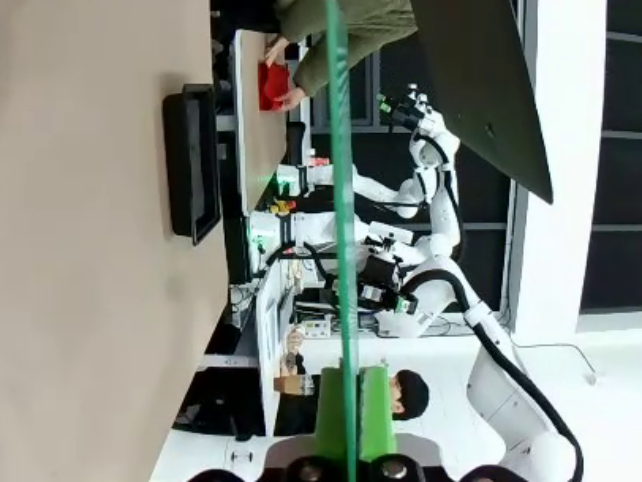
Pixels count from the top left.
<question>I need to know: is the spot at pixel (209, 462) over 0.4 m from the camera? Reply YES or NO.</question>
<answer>YES</answer>
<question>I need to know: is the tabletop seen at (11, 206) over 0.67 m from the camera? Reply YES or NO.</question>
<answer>NO</answer>
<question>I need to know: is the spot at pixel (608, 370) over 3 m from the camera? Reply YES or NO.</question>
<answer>YES</answer>
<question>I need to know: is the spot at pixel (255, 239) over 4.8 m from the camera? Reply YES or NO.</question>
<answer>NO</answer>
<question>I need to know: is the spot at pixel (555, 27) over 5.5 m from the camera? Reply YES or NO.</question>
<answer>NO</answer>
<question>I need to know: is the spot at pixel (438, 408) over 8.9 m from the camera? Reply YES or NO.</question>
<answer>NO</answer>
